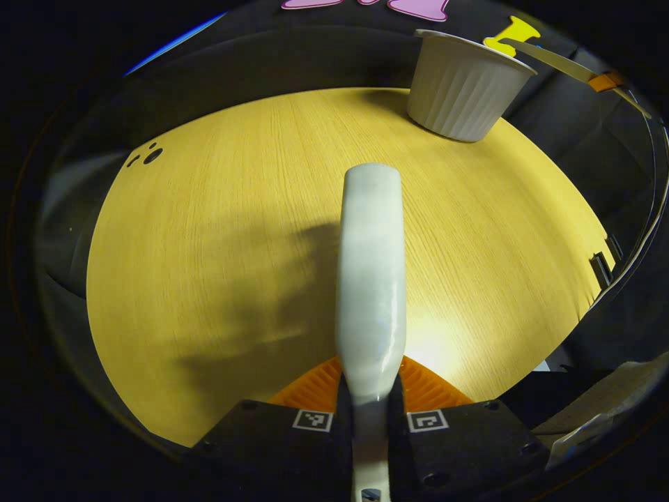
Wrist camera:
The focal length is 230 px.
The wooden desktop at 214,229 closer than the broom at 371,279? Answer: No.
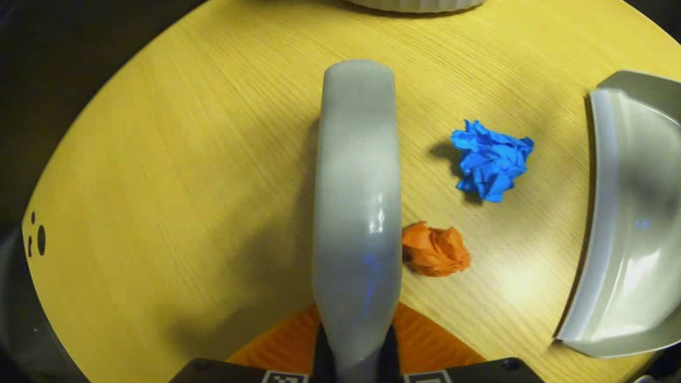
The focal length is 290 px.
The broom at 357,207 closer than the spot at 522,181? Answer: Yes.
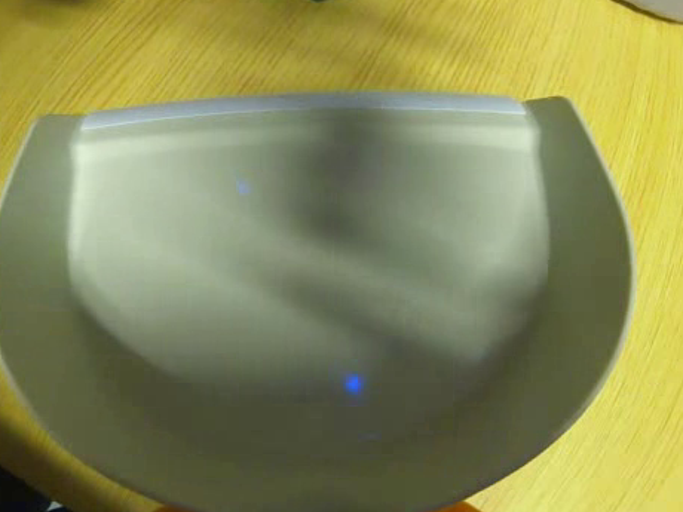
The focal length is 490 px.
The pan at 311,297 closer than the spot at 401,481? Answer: No.
